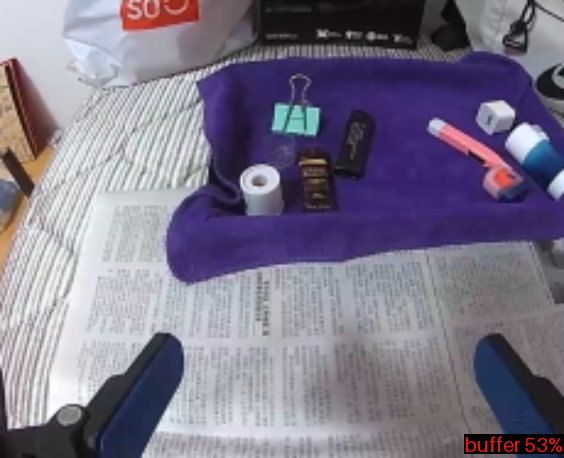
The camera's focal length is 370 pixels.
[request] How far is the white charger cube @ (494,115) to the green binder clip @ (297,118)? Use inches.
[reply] about 7.6 in
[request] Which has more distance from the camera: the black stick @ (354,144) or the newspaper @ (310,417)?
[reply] the black stick
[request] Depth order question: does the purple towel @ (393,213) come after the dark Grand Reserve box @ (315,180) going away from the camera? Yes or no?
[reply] no
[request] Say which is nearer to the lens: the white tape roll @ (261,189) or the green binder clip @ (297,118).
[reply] the white tape roll
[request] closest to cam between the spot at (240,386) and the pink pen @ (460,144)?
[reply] the spot at (240,386)
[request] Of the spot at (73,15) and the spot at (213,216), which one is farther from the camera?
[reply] the spot at (73,15)
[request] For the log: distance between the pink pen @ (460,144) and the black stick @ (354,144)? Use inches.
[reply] about 3.9 in
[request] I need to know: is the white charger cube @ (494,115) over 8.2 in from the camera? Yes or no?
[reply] yes
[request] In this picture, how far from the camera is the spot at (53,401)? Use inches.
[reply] about 8.0 in
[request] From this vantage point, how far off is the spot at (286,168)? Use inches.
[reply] about 12.0 in
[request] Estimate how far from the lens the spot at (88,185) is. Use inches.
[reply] about 12.6 in
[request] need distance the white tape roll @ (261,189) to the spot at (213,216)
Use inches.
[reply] about 1.6 in
